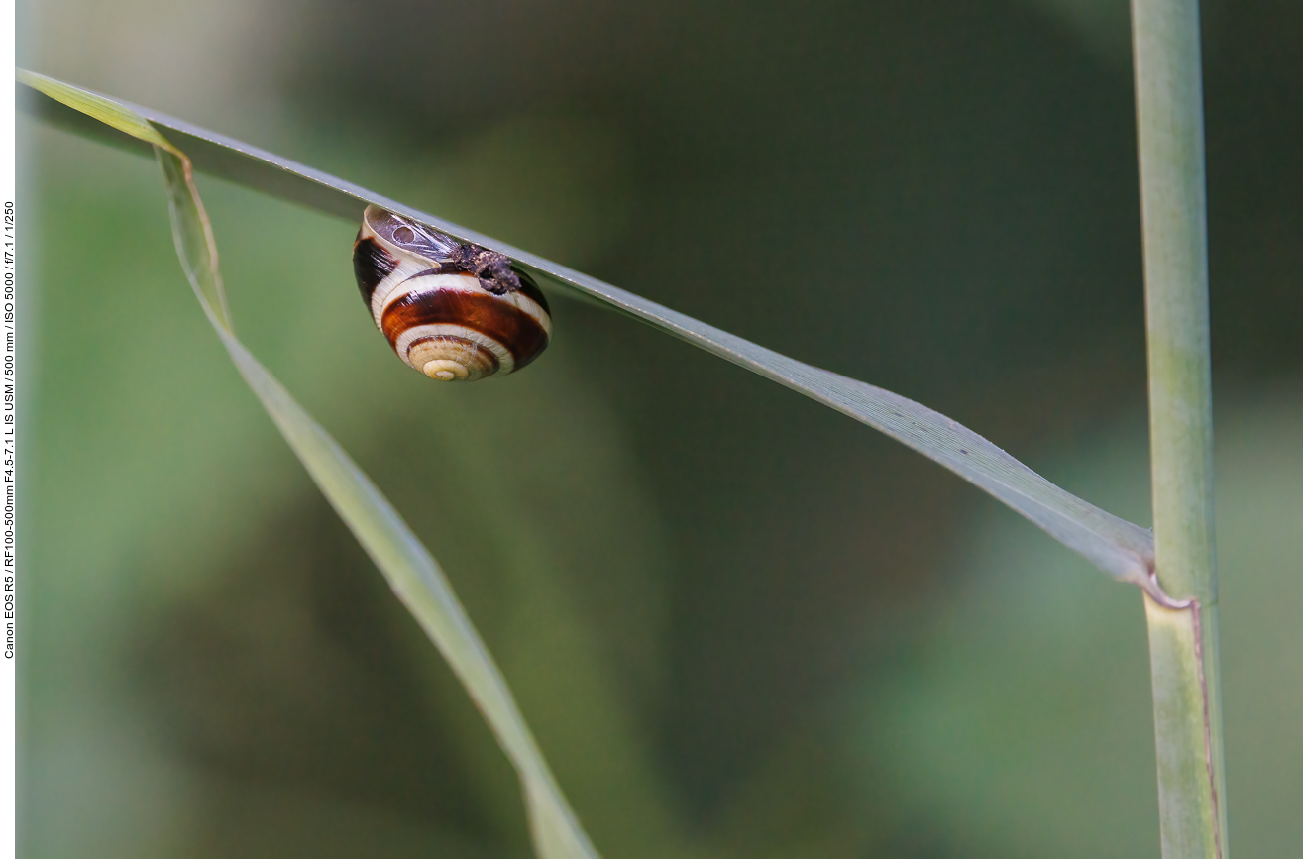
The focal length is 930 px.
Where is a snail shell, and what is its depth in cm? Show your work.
Location: (447, 300)
Edges: (354, 243), (536, 358)
Size in the image = √((536 − 354)² + (358 − 243)²) = 215 px
Actual size ≈ 2.1 cm
Depth = focal length × actual size / size in the image = 930 × 2.1 / 215 = 9.1 cm
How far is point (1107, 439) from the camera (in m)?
0.128
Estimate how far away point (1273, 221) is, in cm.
12.1
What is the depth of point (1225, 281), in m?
0.122
